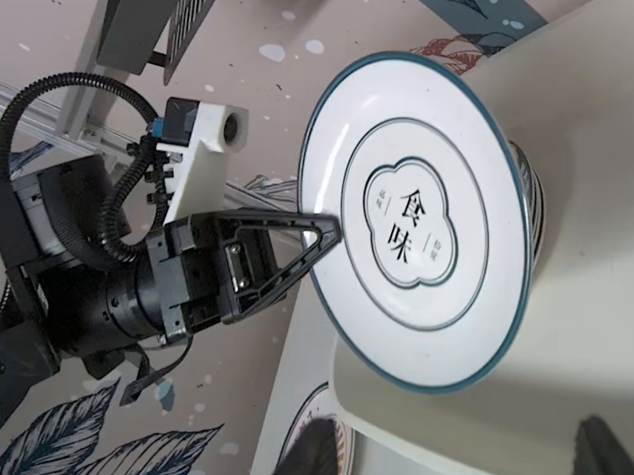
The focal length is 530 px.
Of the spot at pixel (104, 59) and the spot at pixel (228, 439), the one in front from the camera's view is the spot at pixel (104, 59).
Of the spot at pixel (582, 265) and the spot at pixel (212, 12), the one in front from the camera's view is the spot at pixel (582, 265).
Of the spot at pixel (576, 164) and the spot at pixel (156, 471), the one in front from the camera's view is the spot at pixel (576, 164).
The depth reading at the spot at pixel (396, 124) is 291 mm.
